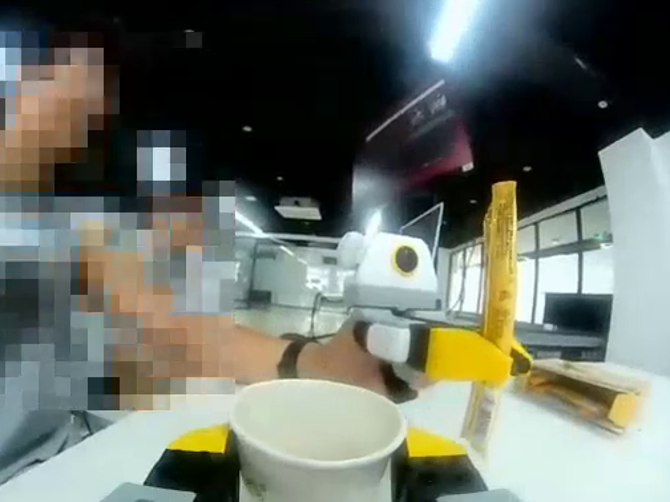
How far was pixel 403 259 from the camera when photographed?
0.212 meters

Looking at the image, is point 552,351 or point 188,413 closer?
point 188,413

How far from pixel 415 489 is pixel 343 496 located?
24mm

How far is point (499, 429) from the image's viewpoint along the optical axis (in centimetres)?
21.4

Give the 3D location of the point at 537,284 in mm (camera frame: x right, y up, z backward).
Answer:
(3052, -366, -3375)

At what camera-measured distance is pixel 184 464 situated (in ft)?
0.191

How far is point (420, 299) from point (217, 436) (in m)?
0.169

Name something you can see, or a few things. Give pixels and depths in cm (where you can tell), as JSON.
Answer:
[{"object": "carton", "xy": [589, 388]}, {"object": "white paper cup", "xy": [317, 468], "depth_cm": 5.9}]

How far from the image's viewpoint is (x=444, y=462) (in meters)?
0.067

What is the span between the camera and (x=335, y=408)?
10.8cm

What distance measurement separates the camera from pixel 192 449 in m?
0.068

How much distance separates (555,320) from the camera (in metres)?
2.700

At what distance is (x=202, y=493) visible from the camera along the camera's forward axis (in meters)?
0.047

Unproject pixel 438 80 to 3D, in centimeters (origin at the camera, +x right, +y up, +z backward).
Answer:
(28.8, 48.5, -63.6)

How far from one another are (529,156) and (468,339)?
3.324 meters

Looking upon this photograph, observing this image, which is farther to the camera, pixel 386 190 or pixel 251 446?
pixel 386 190

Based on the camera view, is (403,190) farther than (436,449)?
Yes

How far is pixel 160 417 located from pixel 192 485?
0.184 m
